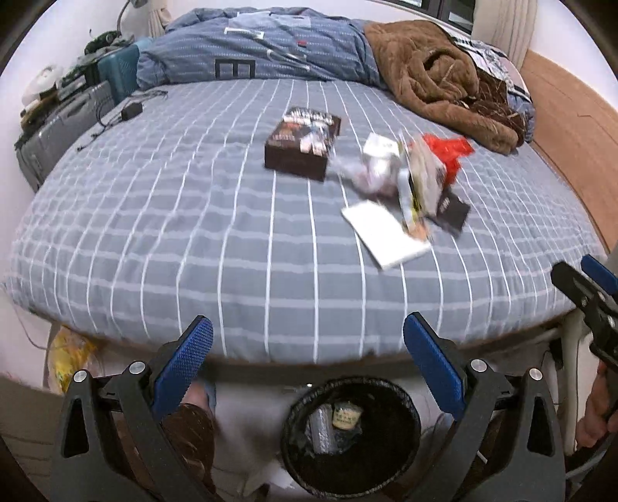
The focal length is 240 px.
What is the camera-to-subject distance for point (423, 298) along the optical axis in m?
0.240

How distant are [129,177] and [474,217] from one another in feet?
1.931

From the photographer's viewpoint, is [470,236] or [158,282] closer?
[158,282]

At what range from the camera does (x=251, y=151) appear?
1.188 feet

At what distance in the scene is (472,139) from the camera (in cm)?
55.1

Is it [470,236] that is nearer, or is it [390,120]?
[470,236]

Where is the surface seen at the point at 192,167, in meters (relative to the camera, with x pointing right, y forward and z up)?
(-0.180, 0.328, 0.136)

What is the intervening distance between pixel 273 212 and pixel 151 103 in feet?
2.354

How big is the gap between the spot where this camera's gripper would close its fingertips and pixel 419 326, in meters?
0.062

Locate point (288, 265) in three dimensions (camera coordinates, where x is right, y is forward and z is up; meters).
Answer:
(-0.019, 0.245, -0.012)

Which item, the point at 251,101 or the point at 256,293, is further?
the point at 251,101

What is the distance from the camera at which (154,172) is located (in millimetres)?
317

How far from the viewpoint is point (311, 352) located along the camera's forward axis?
22.4 cm

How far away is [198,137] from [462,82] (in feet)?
2.860

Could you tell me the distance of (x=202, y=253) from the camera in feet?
0.790

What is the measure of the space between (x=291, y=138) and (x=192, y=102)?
474 millimetres

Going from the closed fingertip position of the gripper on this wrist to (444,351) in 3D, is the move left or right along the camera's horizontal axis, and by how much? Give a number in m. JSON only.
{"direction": "right", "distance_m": 0.053}

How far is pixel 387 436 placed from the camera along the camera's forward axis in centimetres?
42.0

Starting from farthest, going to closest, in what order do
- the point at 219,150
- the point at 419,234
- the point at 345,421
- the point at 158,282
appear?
the point at 345,421 → the point at 219,150 → the point at 419,234 → the point at 158,282

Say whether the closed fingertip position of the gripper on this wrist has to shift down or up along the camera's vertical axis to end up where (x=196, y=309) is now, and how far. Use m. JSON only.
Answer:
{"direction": "down", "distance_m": 0.022}

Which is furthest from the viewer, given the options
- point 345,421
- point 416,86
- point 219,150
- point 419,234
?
point 416,86

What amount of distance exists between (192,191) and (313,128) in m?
0.203

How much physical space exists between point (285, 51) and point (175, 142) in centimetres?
58.2

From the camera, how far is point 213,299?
224 millimetres

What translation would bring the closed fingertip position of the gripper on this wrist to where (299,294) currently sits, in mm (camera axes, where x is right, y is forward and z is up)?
(-6, 103, -6)

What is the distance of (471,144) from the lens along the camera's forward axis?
0.529 metres

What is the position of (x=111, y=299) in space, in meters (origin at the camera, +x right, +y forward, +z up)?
(-0.234, 0.210, -0.054)
